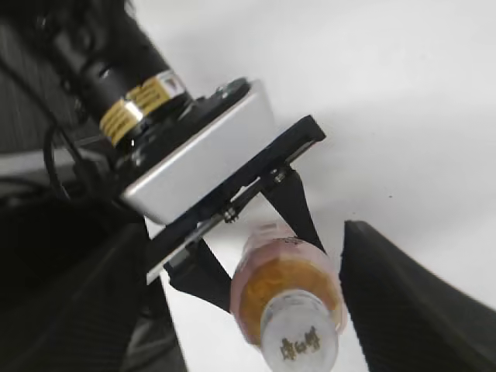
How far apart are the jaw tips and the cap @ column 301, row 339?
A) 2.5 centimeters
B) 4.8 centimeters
B
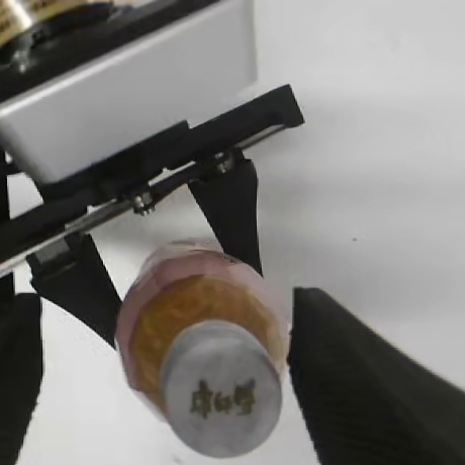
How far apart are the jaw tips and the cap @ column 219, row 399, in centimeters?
2.0 centimeters.
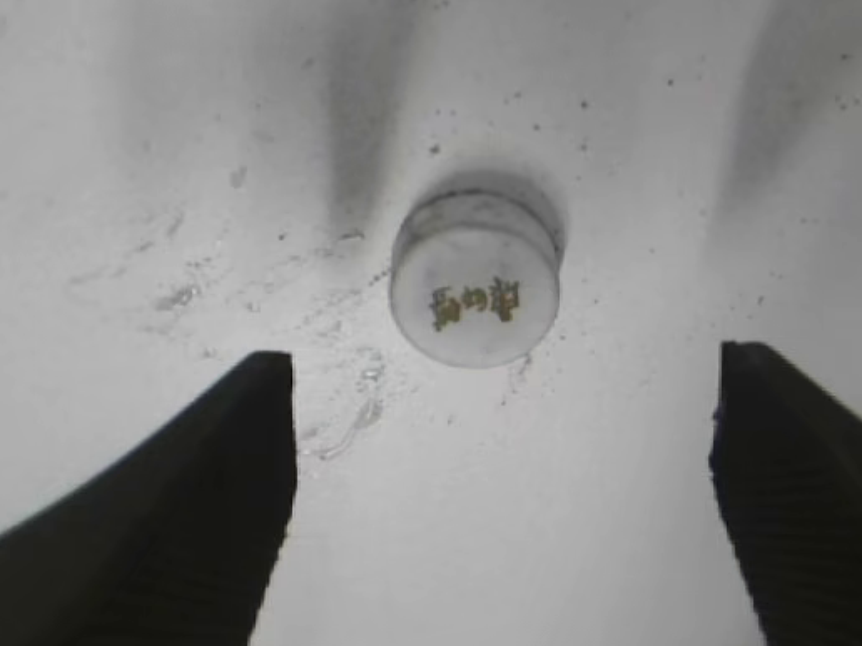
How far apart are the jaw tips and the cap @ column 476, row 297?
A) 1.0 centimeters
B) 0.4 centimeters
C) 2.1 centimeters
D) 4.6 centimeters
C
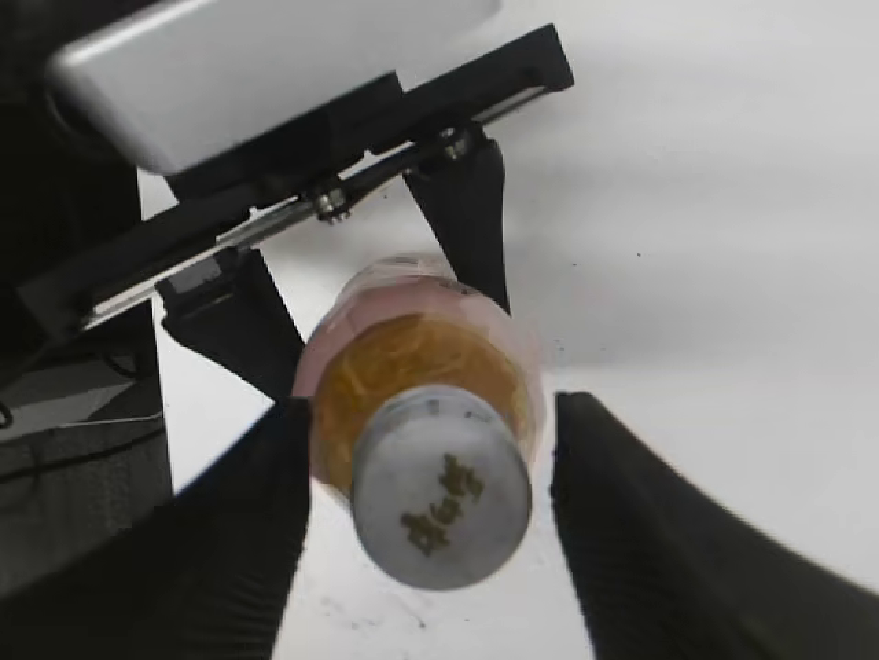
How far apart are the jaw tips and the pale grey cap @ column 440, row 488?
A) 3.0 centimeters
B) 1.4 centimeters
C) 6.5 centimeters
B
